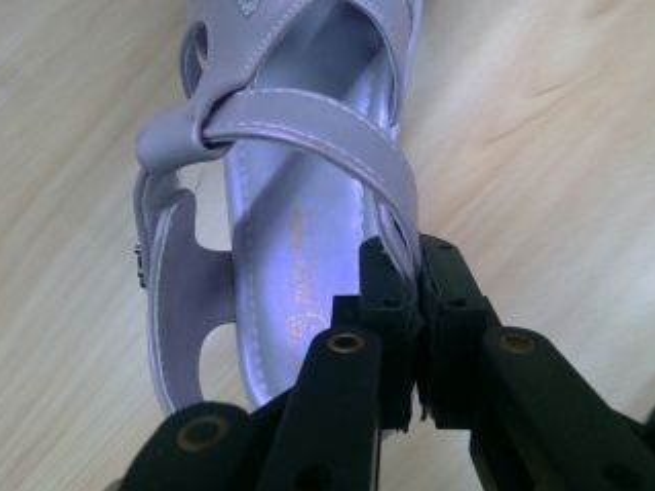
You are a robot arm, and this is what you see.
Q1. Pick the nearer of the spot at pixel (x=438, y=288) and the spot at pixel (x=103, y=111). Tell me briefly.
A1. Looks like the spot at pixel (x=438, y=288).

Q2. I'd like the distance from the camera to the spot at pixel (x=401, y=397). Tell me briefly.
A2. It's roughly 8.1 centimetres from the lens.

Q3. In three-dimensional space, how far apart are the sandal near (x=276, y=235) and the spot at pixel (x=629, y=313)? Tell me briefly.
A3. The distance is about 15.2 centimetres.

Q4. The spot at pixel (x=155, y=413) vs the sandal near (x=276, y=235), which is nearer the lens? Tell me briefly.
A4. The sandal near (x=276, y=235) is closest.

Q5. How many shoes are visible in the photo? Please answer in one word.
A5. One

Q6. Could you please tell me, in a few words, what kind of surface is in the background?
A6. A light wood-grain surface

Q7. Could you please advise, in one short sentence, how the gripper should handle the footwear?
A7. Please grip the strap gently but securely, and lift slowly to avoid stretching or scuffing it.

